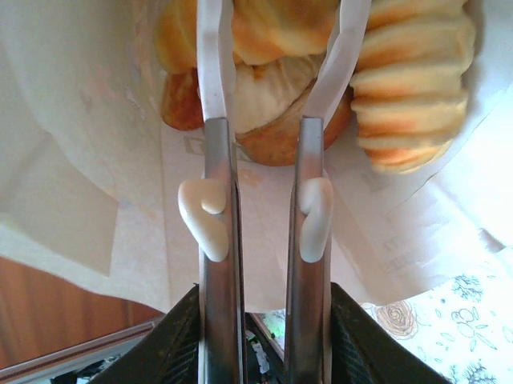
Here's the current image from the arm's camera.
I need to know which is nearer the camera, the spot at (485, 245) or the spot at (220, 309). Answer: The spot at (220, 309)
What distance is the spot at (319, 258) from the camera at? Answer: 3.1 inches
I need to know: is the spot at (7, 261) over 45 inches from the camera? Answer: No
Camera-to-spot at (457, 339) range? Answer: 7.7 inches
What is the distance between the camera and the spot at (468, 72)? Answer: 6.5 inches
